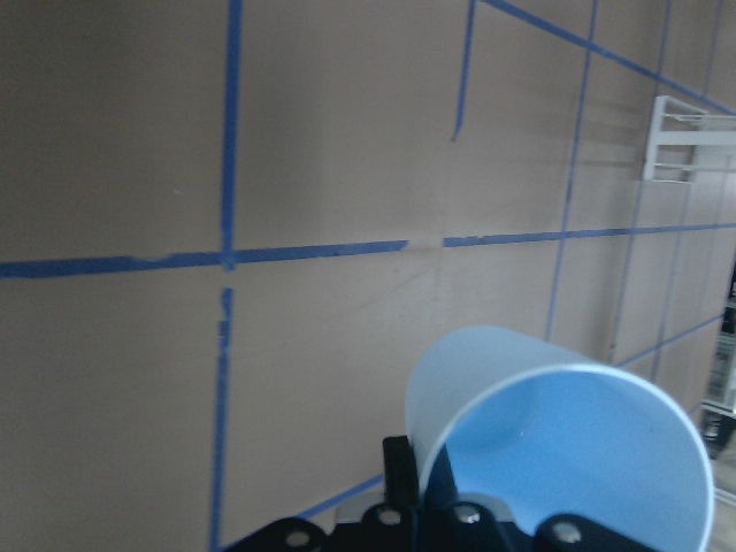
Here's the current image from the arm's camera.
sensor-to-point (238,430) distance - 41.1 centimetres
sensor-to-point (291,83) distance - 38.8 centimetres
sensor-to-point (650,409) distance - 15.1 centimetres
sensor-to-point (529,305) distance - 68.5 centimetres
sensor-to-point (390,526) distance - 11.0 centimetres
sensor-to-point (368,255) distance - 47.3 centimetres
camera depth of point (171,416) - 37.0 centimetres
